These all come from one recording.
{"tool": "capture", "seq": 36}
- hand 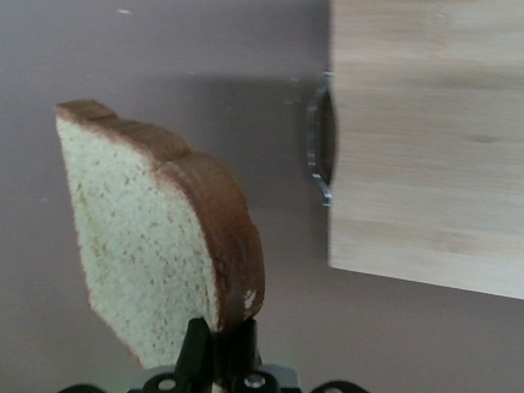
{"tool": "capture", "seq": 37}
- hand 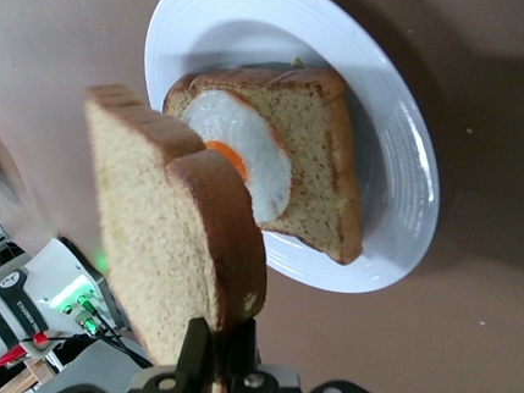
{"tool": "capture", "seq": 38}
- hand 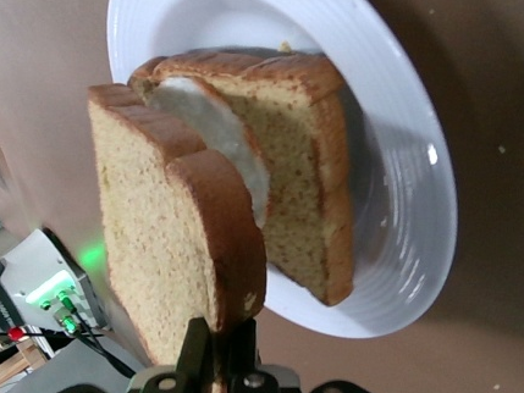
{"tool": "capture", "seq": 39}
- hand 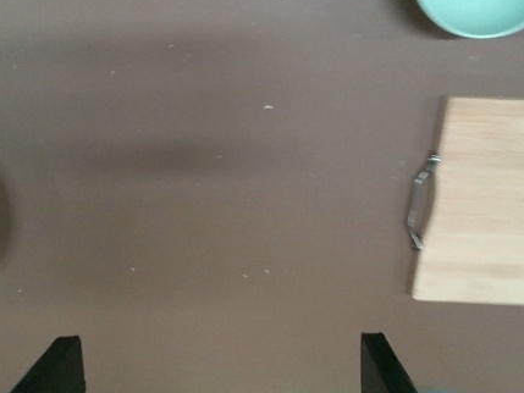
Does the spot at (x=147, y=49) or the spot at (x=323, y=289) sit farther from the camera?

The spot at (x=323, y=289), it's more distant.

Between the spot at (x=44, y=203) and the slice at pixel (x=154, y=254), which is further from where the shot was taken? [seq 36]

Looks like the spot at (x=44, y=203).

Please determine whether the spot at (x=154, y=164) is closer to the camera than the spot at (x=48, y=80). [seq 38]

yes

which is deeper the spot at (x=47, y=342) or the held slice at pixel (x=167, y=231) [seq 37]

It would be the spot at (x=47, y=342).

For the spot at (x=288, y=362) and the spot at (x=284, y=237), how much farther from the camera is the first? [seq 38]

Something like 18.0 cm.

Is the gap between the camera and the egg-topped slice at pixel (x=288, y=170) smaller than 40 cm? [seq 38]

yes

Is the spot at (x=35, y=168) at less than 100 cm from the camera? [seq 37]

yes

